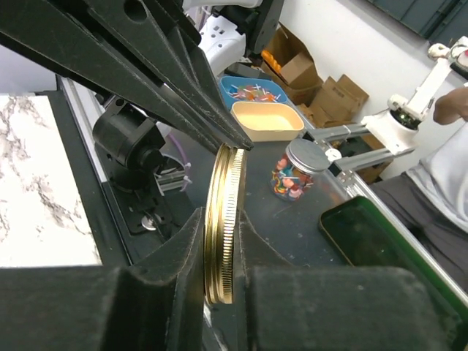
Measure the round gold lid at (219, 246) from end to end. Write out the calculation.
Actual span ≈ 7.2 cm
Endpoints: (213, 303), (231, 147)
Span in pixels = √((231 - 213)² + (303 - 147)²) = 157 px
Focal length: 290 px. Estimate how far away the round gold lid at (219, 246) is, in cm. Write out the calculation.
Depth = focal length · actual span / span in pixels = 290 · 7.2 / 157 = 13.3 cm
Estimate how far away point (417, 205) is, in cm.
98.0
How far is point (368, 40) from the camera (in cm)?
212.9
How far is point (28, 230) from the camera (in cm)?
38.0
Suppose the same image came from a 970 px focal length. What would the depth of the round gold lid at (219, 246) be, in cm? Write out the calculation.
Depth = focal length · actual span / span in pixels = 970 · 7.2 / 157 = 44.5 cm
